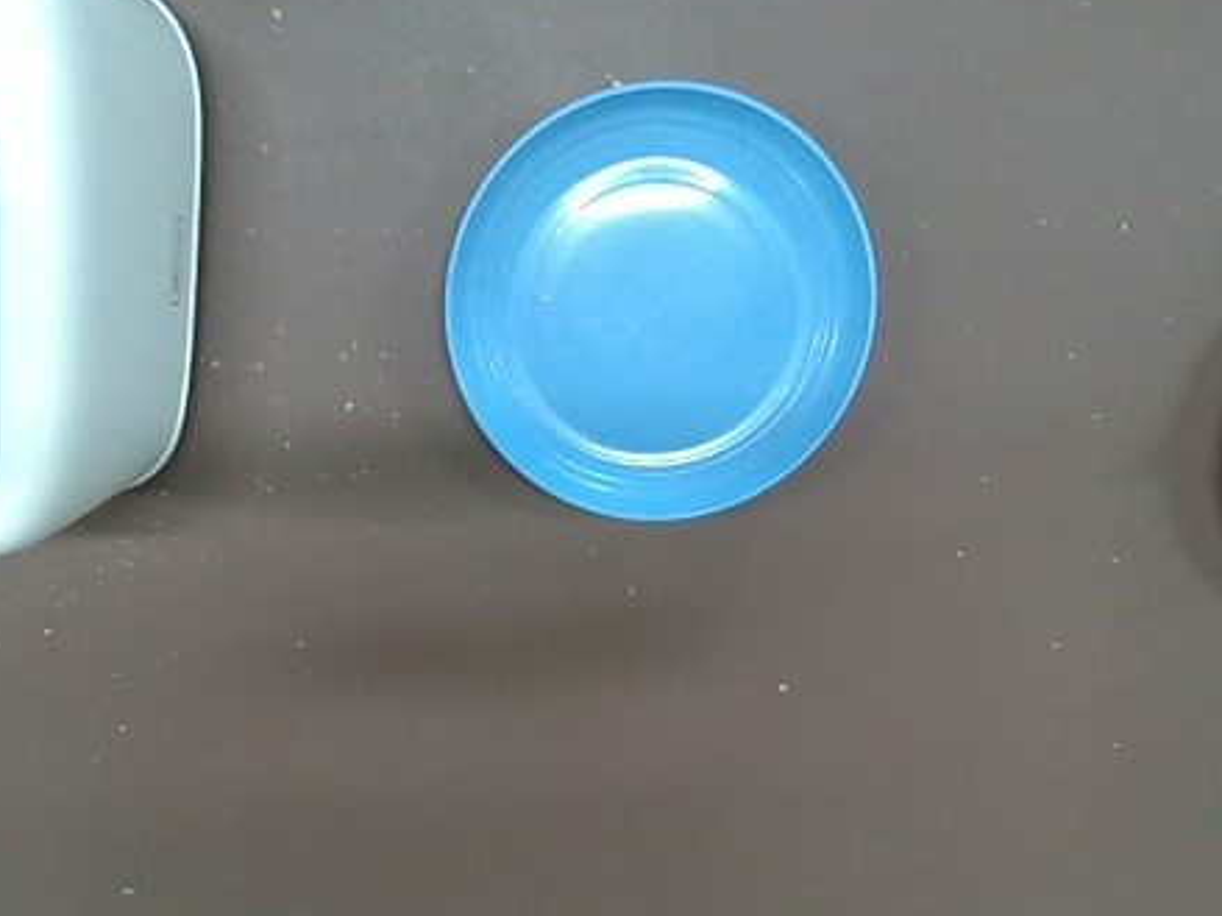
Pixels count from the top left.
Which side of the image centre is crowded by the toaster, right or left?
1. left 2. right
1.
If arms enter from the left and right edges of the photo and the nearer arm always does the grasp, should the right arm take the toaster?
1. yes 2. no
2.
